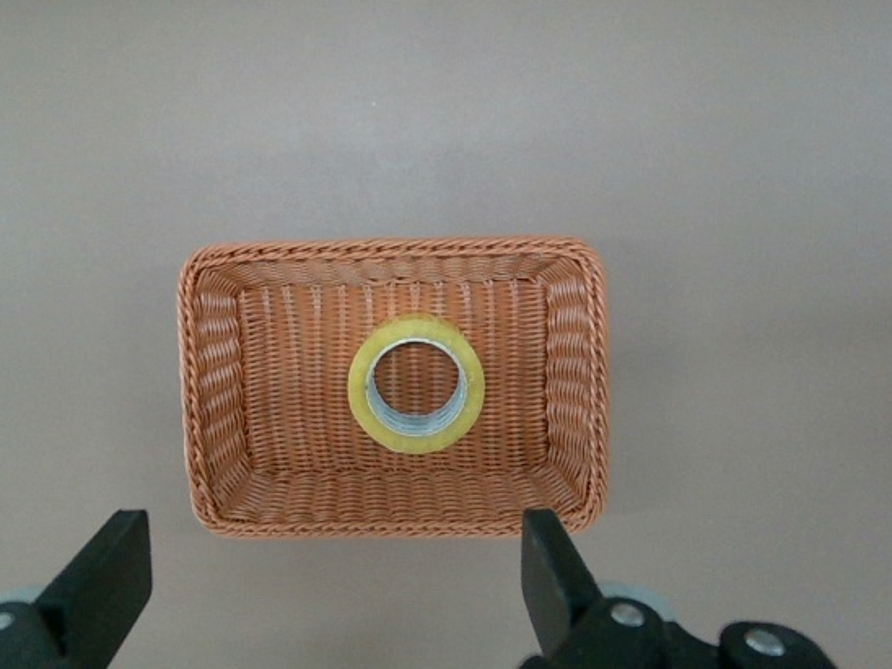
I want to know the distance between the gripper fingertips and the tape at (414, 384). In m, please. Just the number.
0.402
Follow the gripper's pointing line: does it get within 0.03m of the basket at (389, 251)? True or false?
false
Tell me the distance from the viewpoint to the basket at (389, 251). In m, please. Just the number.
0.501
